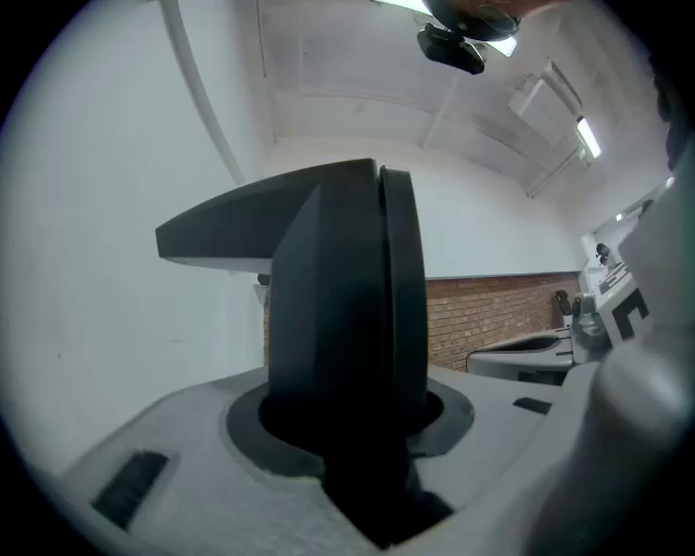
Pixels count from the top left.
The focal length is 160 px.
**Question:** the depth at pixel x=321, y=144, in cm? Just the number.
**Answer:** 148.2

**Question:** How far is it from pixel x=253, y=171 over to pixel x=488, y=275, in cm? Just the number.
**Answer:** 219.9

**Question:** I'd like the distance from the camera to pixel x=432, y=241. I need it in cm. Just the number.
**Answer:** 119.9

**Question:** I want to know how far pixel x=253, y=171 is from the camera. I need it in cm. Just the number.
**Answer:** 110.7

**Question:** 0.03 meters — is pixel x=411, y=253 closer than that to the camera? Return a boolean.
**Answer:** False

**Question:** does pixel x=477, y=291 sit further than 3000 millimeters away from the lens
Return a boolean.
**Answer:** False

